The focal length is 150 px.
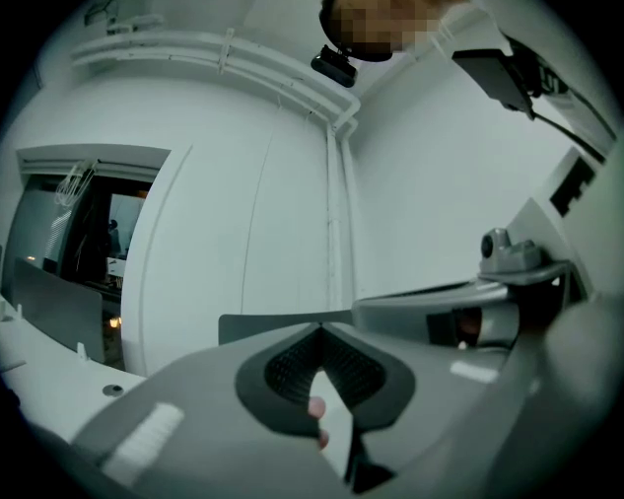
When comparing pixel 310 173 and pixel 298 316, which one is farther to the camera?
pixel 310 173

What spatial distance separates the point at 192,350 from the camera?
0.47 metres

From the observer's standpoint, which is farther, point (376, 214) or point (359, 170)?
point (359, 170)

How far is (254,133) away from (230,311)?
115.0 centimetres

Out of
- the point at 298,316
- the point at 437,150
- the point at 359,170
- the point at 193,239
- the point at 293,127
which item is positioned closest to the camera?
the point at 298,316

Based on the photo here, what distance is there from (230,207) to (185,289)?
1.463ft

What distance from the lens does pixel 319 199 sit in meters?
1.06

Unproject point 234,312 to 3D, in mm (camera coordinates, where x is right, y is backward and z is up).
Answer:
(-356, -610, -287)

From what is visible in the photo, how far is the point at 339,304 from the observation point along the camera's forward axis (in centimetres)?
80.9

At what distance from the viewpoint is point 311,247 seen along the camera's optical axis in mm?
923

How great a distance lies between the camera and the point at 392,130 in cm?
100.3

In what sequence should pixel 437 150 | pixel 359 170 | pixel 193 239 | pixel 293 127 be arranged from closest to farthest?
1. pixel 193 239
2. pixel 437 150
3. pixel 293 127
4. pixel 359 170

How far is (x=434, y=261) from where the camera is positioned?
0.69m

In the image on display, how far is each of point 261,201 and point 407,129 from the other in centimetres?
127.6

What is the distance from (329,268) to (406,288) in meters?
0.50

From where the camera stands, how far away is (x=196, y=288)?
547mm

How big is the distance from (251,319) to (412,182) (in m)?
1.19

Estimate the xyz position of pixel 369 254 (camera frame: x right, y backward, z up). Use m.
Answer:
(0.430, -1.074, -0.041)

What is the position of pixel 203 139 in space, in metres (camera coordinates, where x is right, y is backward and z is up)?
(-0.668, -0.669, 0.671)

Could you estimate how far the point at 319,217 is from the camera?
1.02 m

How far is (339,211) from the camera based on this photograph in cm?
101.1

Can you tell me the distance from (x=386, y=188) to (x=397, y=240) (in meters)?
0.42

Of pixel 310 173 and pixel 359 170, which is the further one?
pixel 359 170
